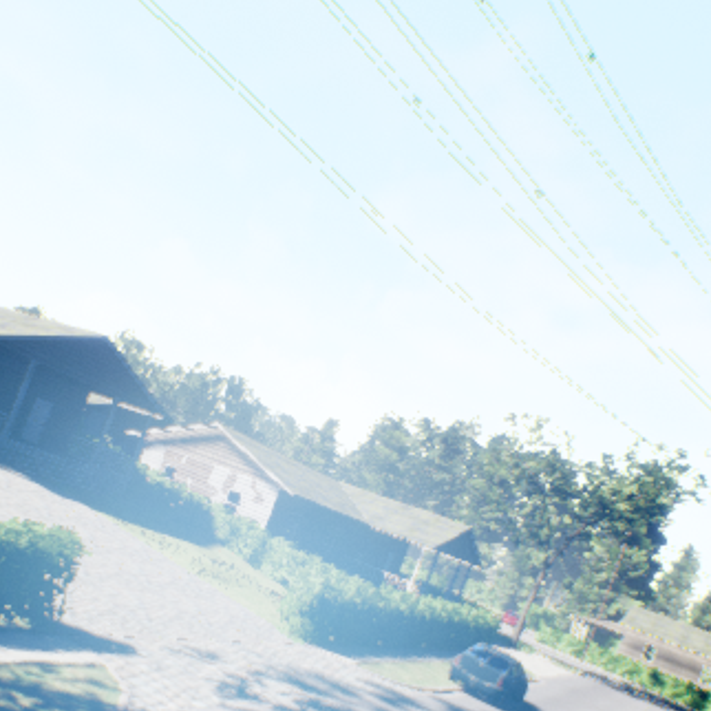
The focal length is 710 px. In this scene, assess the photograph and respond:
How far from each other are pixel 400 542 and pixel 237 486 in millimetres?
18571

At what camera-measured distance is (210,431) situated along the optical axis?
39925 mm

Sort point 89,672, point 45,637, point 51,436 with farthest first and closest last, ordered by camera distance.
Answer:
point 51,436, point 45,637, point 89,672

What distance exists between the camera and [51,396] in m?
34.7

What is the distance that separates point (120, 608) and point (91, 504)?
1310 centimetres

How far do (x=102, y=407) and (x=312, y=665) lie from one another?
31.1m

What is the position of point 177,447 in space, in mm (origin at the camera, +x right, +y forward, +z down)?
(-10558, 40555, 5587)

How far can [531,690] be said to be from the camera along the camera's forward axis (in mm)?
30468

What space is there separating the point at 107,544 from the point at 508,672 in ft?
46.5

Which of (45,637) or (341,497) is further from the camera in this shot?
(341,497)

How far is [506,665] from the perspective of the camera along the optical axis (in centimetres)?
2349

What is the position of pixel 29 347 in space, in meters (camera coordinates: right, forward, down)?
(-13.20, 27.66, -0.21)

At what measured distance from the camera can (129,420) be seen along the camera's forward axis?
4657 centimetres

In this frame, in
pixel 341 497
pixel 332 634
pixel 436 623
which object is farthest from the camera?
pixel 341 497

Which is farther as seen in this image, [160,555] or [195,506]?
[195,506]

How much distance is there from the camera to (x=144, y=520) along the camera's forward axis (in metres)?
30.3

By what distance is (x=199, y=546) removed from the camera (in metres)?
30.7

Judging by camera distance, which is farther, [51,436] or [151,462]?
[151,462]

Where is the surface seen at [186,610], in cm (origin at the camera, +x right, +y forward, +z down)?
(-461, 1806, 702)

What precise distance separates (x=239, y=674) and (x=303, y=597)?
21.3 feet

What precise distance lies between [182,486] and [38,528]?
24.1 metres

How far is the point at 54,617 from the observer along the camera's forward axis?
11912mm

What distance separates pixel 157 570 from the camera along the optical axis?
21.1m
